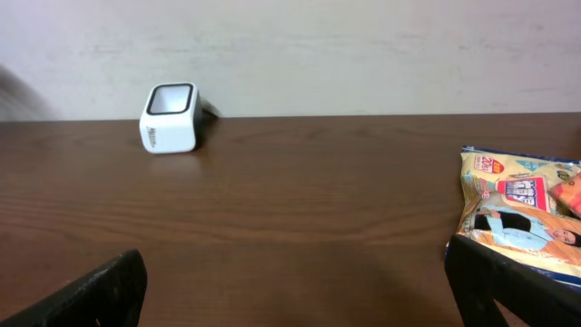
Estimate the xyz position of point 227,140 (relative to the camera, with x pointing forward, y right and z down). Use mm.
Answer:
(533, -109, -40)

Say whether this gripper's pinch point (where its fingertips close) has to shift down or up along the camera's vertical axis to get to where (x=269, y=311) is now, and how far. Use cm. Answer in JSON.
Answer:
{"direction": "down", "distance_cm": 9.5}

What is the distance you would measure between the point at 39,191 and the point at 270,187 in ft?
1.098

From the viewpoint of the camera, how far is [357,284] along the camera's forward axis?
27.5 cm

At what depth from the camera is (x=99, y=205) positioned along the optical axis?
38.7 cm

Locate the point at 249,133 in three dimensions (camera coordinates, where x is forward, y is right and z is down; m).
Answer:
(0.556, -0.073, -0.055)

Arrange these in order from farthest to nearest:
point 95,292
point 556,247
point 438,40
point 438,40
point 556,247
point 95,292

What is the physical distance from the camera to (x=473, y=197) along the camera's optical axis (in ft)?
1.090

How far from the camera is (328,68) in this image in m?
0.553

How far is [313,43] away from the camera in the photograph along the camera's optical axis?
1.732 feet

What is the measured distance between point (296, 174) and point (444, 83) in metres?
0.354

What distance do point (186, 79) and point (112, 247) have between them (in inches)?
14.22

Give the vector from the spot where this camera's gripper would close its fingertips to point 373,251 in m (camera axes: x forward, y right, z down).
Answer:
(0.213, 0.090, 0.058)

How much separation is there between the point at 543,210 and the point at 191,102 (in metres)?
0.484

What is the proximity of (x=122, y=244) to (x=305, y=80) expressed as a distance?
410 millimetres

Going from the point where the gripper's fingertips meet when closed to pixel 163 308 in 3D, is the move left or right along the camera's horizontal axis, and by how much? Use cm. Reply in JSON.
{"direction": "left", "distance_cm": 11.1}

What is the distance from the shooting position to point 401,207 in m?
0.363

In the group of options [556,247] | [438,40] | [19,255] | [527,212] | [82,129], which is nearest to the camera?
[556,247]

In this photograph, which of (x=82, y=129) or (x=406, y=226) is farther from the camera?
(x=82, y=129)

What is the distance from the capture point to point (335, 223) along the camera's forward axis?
1.129 ft

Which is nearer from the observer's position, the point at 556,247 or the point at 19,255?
the point at 556,247

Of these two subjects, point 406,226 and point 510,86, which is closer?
point 406,226

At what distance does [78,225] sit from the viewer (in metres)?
0.356

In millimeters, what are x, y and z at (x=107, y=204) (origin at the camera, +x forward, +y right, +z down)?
(388, -239, 57)

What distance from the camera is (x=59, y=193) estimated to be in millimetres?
414

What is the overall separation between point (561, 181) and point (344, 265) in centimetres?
26.1

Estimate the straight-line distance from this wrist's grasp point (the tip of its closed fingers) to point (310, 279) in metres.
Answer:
0.203
